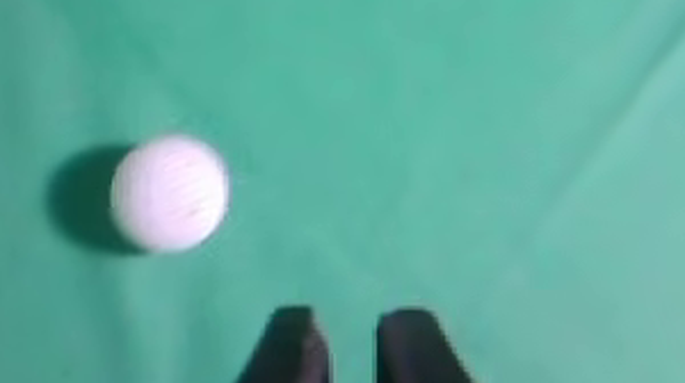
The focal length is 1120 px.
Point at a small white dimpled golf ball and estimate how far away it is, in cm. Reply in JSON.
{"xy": [172, 183], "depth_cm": 38.9}
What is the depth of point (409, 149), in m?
0.432
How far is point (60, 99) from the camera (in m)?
0.434
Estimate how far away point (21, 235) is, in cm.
42.0
